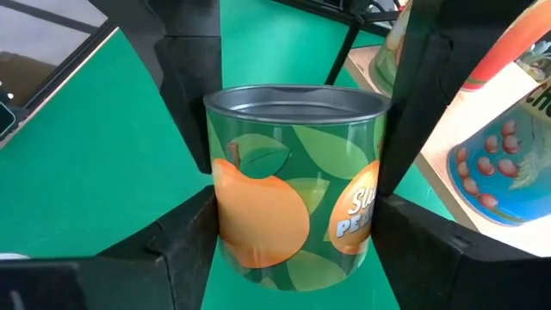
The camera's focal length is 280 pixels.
Hey, how wide's the green-labelled can near [295, 134] in centimetres? Leave out the unit.
5.2
The green-labelled can near [295, 134] is how far from the camera in centimetres? Leave out the unit.
7.3
